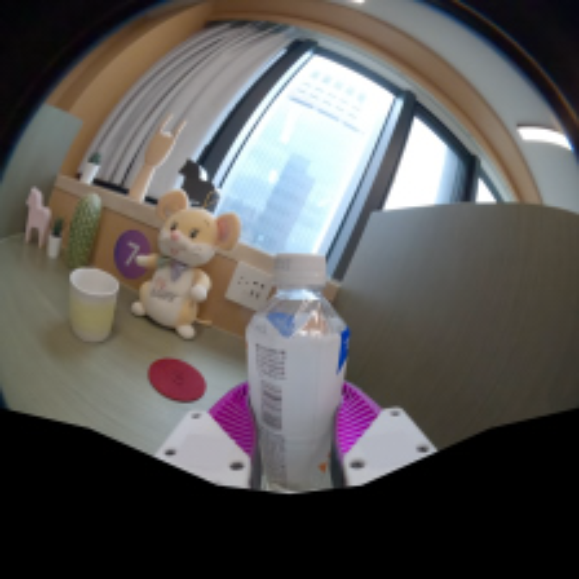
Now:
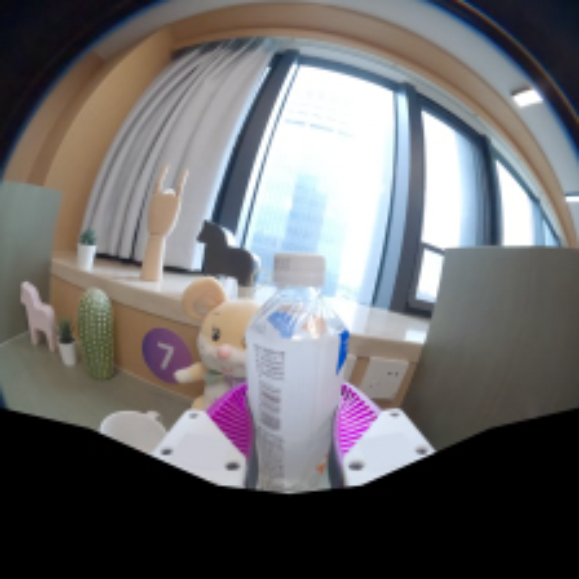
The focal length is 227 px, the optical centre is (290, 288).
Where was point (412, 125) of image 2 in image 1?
[399, 125]
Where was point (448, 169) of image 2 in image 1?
[427, 172]
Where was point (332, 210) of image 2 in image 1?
[302, 180]
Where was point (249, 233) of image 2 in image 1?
[226, 181]
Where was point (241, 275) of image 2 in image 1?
[204, 200]
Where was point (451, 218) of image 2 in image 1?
hidden
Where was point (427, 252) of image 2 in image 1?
hidden
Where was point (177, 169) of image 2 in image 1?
[178, 118]
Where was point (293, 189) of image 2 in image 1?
[273, 155]
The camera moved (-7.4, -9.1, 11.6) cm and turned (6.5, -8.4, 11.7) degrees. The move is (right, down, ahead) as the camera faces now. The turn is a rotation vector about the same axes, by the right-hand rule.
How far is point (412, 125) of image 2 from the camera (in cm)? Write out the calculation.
In image 1: (399, 125)
Lens distortion: too large to triangulate
Depth by eye ≈ 82.8 cm
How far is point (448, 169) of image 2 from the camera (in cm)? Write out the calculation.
In image 1: (427, 172)
Lens distortion: too large to triangulate
Depth by eye ≈ 97.0 cm
